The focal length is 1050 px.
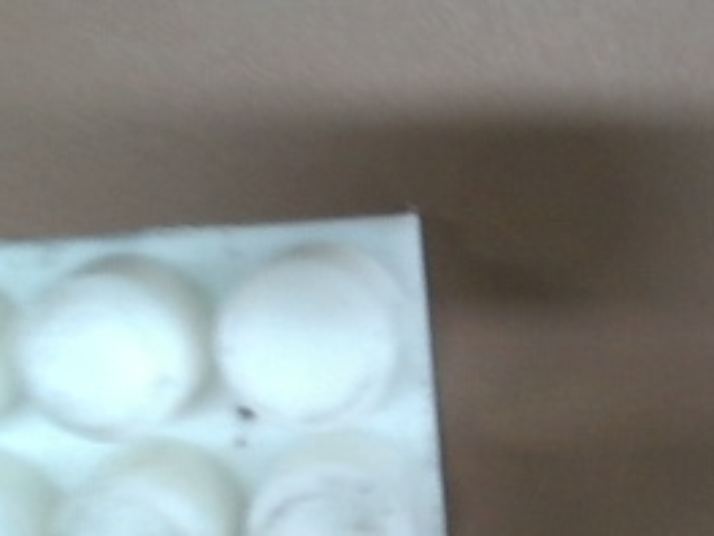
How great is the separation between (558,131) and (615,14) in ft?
0.063

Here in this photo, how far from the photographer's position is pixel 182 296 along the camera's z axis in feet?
0.532

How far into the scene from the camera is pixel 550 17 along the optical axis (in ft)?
0.531

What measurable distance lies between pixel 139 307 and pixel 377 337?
0.116ft

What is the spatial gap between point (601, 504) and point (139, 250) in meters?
0.088

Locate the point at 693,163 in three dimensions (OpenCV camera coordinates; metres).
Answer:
(0.053, -0.016, 0.163)

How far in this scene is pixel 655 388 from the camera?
0.170m

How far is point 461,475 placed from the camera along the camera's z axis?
178mm

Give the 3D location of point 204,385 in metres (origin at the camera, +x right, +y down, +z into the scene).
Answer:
(-0.023, 0.019, 0.165)

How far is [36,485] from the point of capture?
0.170 meters

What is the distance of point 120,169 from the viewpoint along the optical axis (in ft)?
0.578

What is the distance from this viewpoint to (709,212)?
0.164 metres

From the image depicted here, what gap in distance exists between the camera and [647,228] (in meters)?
0.166

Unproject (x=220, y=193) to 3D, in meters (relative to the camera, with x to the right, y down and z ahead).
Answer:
(-0.022, -0.012, 0.175)

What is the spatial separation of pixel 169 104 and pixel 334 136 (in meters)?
0.026

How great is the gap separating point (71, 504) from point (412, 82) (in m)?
0.084

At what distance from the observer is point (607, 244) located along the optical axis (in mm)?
167

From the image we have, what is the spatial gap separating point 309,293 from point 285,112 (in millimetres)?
34
